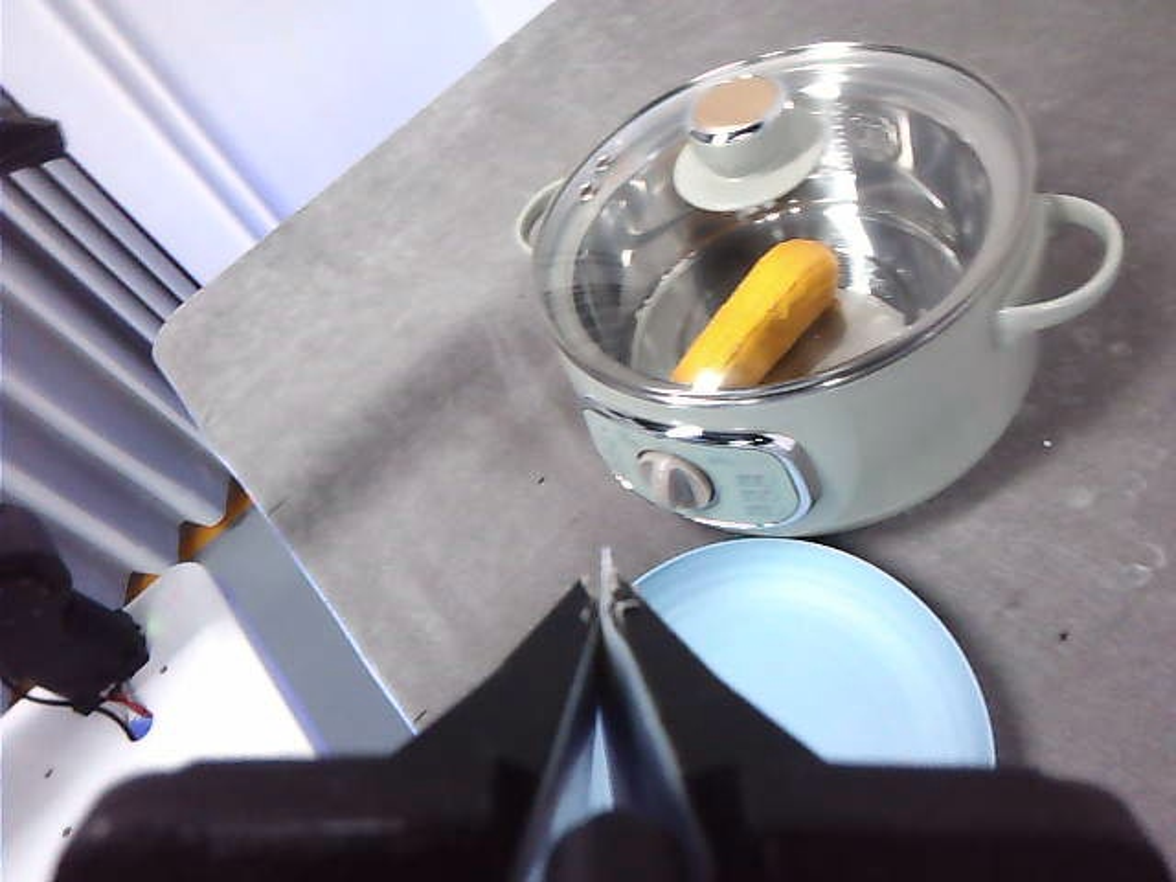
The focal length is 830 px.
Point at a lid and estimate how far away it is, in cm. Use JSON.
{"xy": [875, 151], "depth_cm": 45.3}
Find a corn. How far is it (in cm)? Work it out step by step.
Location: (791, 285)
Edge pixels: (731, 295), (788, 347)
Size in the image = √((788 − 731)² + (347 − 295)²) = 77 px
True size ≈ 4.2 cm
Depth = focal length × true size / size in the image = 830 × 4.2 / 77 = 45.3 cm
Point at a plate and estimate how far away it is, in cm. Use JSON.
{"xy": [802, 625], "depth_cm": 41.4}
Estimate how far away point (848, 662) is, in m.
0.396
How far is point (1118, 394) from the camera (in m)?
0.434
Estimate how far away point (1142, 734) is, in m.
0.345
